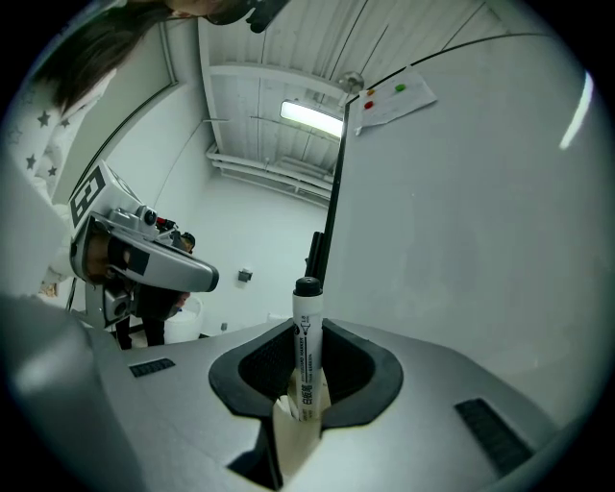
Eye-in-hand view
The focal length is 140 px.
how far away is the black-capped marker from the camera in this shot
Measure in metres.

0.08 m

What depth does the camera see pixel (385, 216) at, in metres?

0.18 m

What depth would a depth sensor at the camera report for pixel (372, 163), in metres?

0.23 m

